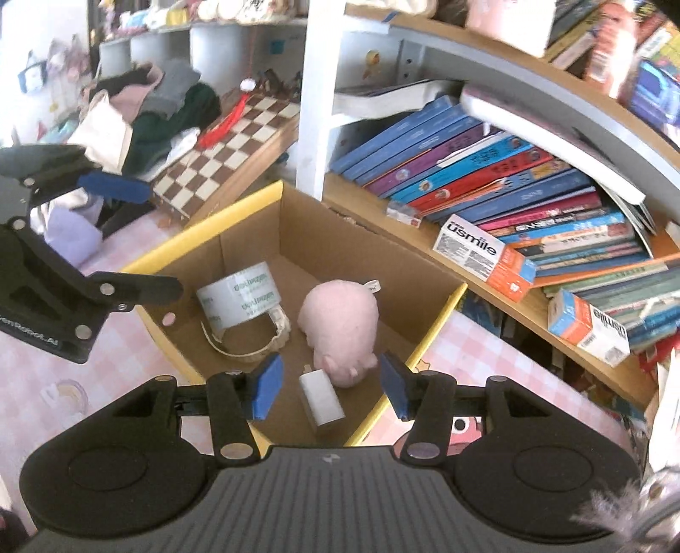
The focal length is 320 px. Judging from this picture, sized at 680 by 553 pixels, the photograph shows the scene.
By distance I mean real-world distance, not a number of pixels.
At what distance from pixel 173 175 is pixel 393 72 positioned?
17.20 inches

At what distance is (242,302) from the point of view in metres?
0.286

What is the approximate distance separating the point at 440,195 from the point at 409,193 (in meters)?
0.050

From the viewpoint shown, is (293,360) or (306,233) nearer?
(293,360)

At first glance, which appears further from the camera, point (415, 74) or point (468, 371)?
point (415, 74)

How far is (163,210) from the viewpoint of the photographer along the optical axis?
1.365 feet

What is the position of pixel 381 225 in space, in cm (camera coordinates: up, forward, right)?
(8.4, 44.6, 7.2)

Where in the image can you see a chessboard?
(229, 149)

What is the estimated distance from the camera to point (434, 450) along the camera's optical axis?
5.6 centimetres

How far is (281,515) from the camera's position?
40mm

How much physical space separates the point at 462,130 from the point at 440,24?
153 millimetres

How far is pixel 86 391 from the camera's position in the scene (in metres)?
0.261

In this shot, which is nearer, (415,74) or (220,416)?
(220,416)

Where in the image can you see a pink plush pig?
(340, 323)

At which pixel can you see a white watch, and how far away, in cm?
[255,346], 33.2 cm

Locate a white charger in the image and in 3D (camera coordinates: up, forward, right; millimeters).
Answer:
(321, 397), at (-99, 263, -8)

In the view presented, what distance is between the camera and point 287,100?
464 mm

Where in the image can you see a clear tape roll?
(240, 297)

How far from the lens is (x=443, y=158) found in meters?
0.389

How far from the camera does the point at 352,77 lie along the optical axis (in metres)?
0.420

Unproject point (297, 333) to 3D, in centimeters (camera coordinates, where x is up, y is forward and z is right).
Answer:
(-5.5, 35.0, -3.7)

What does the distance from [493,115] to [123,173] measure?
1.695 feet
